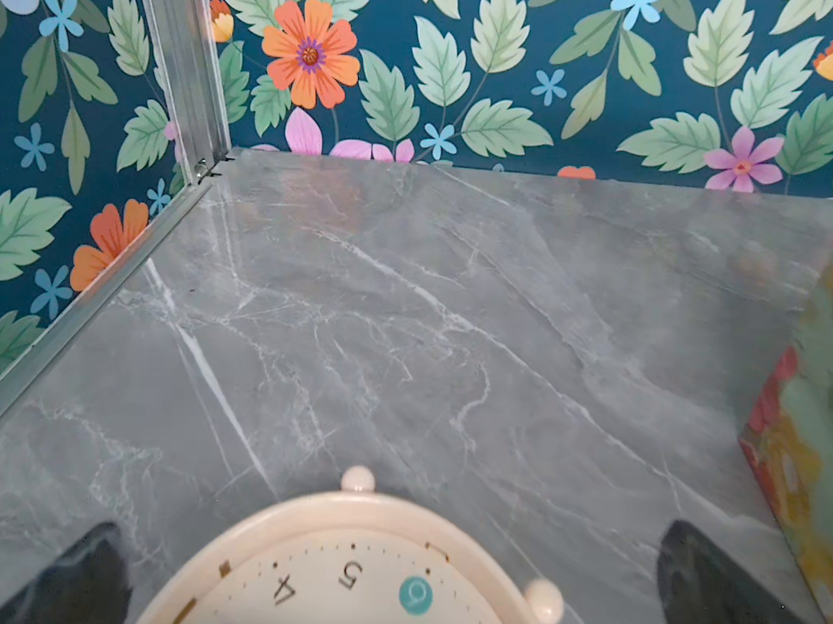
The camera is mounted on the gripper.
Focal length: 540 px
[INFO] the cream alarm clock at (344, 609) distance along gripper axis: 3.7 cm
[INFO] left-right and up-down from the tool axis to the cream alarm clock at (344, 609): left: 1.5 cm; down: 7.5 cm
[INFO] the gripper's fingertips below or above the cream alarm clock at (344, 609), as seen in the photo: above
